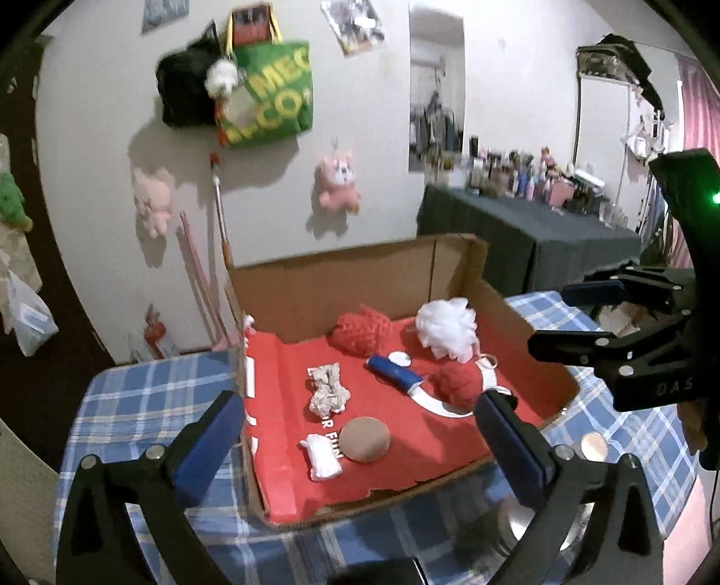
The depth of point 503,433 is 80 millimetres.
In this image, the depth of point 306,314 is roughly 392 millimetres.
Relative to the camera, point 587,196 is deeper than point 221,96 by 444 millimetres.
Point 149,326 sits 1086 millimetres from the camera.
